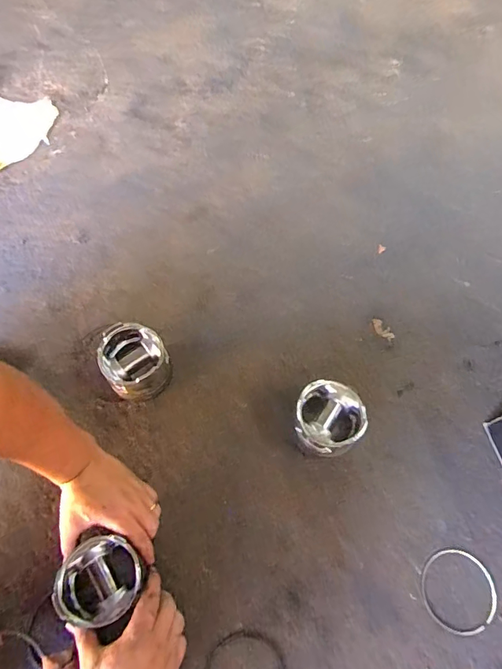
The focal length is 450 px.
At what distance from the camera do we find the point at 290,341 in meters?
0.73

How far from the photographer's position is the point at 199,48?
3.476 ft

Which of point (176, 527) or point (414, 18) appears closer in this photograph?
point (176, 527)

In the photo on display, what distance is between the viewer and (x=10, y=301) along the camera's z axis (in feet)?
2.45

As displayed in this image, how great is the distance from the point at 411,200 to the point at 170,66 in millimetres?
625

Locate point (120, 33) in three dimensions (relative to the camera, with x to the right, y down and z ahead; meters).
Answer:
(-0.307, -0.711, 1.062)

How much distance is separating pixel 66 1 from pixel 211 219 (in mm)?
753

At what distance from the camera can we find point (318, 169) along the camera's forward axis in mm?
892

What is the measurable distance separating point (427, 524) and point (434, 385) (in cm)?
20.9

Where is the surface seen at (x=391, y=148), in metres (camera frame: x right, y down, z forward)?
(0.291, -0.384, 0.932)

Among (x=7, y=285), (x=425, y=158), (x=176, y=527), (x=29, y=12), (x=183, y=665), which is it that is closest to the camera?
(x=183, y=665)

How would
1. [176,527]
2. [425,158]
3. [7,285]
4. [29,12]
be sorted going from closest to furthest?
1. [176,527]
2. [7,285]
3. [425,158]
4. [29,12]

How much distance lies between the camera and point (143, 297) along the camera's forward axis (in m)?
0.76

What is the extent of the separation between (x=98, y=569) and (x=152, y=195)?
2.069 ft

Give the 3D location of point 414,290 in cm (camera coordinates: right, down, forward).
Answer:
(28.7, -7.7, 79.2)

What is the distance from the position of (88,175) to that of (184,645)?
0.80m

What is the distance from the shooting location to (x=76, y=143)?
91.4 cm

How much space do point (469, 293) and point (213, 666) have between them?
686 mm

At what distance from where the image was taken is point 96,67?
101.1cm

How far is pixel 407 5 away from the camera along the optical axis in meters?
1.16

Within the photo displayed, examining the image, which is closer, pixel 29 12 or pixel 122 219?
pixel 122 219

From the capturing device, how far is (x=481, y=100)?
1.02 metres

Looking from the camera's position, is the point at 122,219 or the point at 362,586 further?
the point at 122,219
